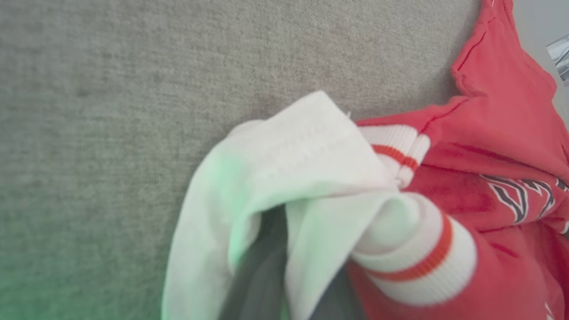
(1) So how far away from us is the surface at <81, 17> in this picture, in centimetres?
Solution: 8.1 cm
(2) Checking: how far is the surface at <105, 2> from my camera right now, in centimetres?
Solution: 8.4 cm
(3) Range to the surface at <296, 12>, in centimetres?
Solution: 12.4 cm
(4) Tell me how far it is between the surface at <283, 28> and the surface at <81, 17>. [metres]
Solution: 0.068 m
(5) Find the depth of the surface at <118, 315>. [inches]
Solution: 2.9 in
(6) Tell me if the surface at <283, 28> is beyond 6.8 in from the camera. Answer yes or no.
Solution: no
